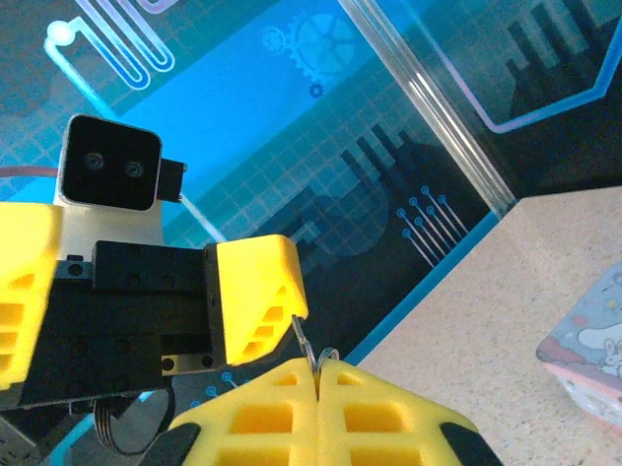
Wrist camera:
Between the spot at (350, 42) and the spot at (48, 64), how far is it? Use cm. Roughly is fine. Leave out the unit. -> 54
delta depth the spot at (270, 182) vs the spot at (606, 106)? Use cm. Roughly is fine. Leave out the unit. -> 18
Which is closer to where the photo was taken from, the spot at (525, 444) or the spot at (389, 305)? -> spot at (525, 444)
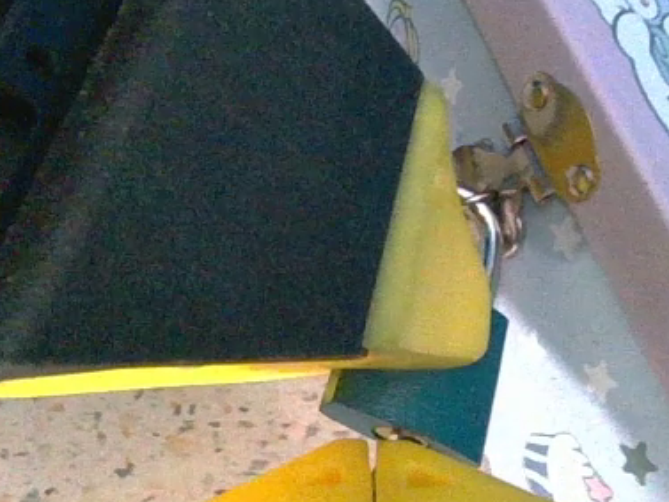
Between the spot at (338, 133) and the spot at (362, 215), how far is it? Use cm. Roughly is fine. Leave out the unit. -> 1
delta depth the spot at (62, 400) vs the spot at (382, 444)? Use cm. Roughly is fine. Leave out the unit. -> 6
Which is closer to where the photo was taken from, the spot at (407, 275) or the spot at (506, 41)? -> spot at (407, 275)
